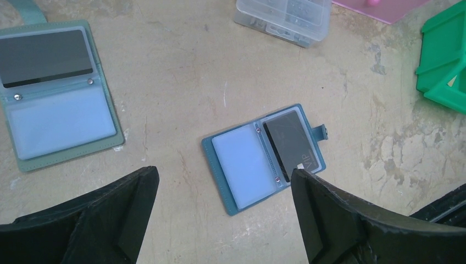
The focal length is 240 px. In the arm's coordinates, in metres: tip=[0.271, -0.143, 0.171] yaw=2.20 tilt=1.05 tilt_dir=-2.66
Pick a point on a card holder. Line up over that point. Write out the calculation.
Card holder: at (242, 165)
Spot straight below the gripper: (197, 175)
Offset right in the image ≈ 0.055 m
Offset up in the image ≈ 0.012 m
Image right, in the arm's axes = (cos(yaw), sin(yaw)) = (cos(2.20), sin(2.20)) = (-0.589, 0.808)
Image up, in the arm's axes = (-sin(yaw), cos(yaw)) = (-0.808, -0.589)
Move = offset right × image right + offset up × image up = 0.055 × (-0.589, 0.808) + 0.012 × (-0.808, -0.589) = (-0.042, 0.037) m
Goal = tip + move = (0.271, -0.143) + (-0.042, 0.037) = (0.229, -0.106) m
Distance to move = √((-0.042)² + 0.037²) = 0.056 m
Lined up before the move (within 0.02 m)? 0.056 ≥ 0.02, so no
